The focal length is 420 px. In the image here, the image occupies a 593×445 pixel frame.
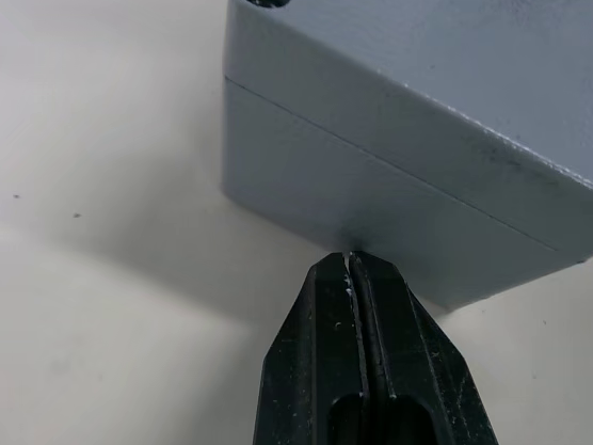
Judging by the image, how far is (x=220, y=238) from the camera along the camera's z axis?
0.10 meters

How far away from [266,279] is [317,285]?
24 mm

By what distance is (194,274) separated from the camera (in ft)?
0.32

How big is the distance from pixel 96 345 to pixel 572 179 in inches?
3.56

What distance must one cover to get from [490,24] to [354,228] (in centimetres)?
4.3

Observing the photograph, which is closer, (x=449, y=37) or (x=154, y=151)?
(x=449, y=37)

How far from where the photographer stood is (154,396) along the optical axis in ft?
0.28

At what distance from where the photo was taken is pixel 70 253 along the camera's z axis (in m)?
0.09

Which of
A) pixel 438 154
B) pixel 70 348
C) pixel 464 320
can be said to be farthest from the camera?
pixel 464 320

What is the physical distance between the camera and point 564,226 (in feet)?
0.22

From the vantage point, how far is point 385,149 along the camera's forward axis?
0.215 ft

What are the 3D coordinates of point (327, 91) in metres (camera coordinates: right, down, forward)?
(0.005, -0.019, 0.061)

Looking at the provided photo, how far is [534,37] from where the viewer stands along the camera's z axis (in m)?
0.07

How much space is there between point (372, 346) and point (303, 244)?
4.4 cm

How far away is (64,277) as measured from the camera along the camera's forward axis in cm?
9.1

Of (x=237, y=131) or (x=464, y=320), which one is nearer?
(x=237, y=131)

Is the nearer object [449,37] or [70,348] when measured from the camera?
[449,37]

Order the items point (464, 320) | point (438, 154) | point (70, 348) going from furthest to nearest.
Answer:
point (464, 320) > point (70, 348) > point (438, 154)

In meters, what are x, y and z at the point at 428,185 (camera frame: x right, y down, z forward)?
(0.021, -0.006, 0.068)

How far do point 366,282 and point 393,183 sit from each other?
0.80 inches

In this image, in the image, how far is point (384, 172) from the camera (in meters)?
0.07

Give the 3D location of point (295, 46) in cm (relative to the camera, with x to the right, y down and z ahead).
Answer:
(0.0, -2.4, 5.8)
